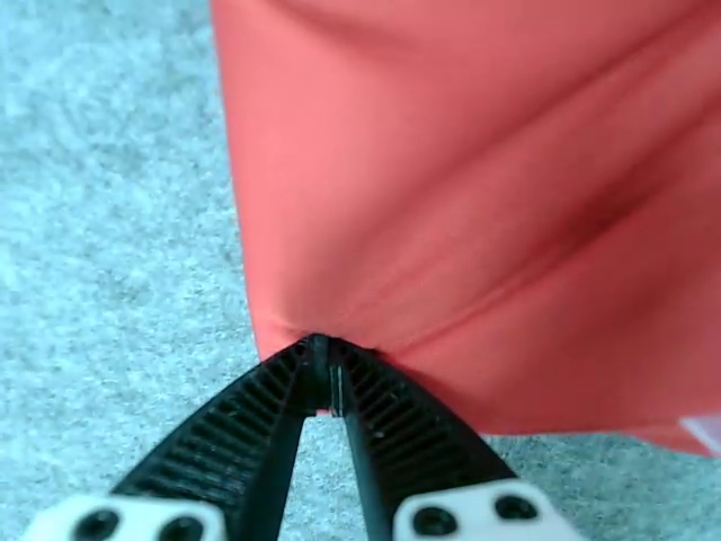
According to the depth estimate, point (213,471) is 86 millimeters from the camera.
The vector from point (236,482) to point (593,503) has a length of 116 millimeters.
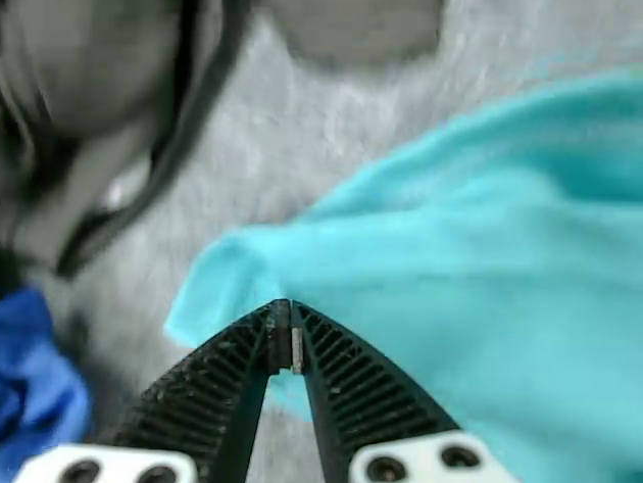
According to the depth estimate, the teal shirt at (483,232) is 131 millimeters from the camera.
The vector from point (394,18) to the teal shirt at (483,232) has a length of 63 millimeters.
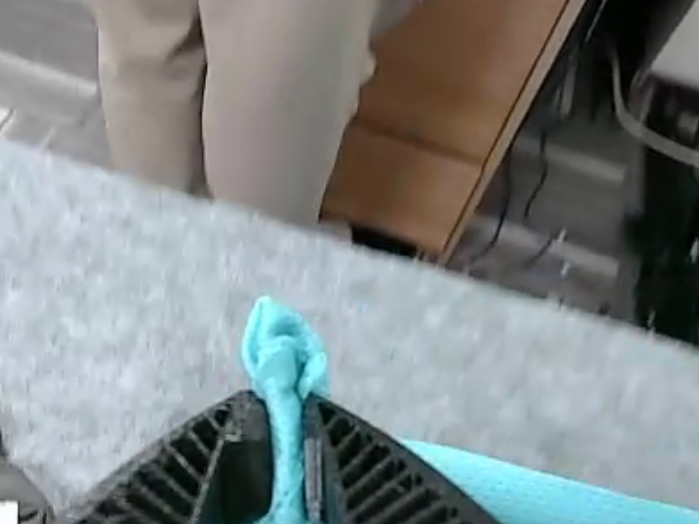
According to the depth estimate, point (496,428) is 317 millimeters from the camera.
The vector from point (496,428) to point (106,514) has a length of 236 millimeters.
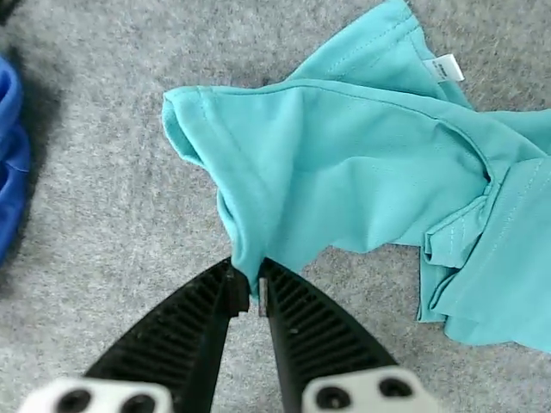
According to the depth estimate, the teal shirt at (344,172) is 169 millimeters from the camera.
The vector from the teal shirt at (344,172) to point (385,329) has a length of 132 millimeters.
